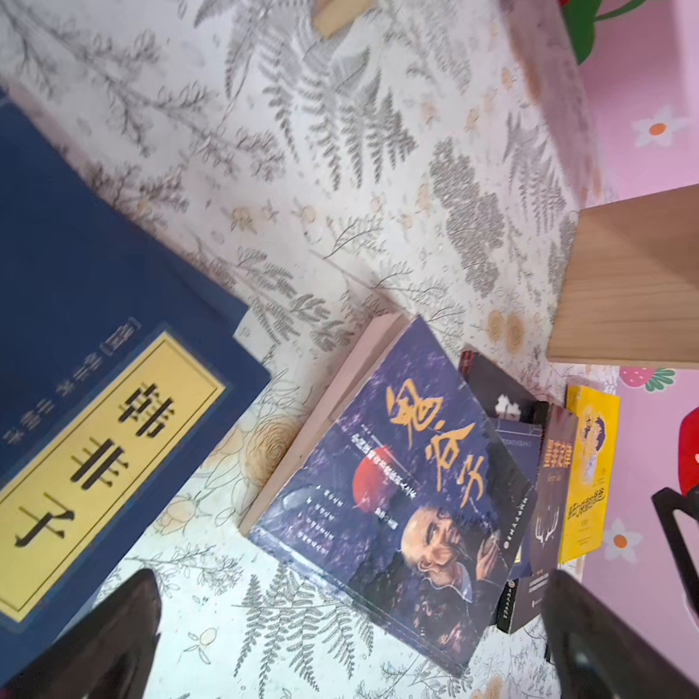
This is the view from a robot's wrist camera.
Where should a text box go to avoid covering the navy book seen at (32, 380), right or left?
Right
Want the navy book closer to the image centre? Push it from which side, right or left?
Left
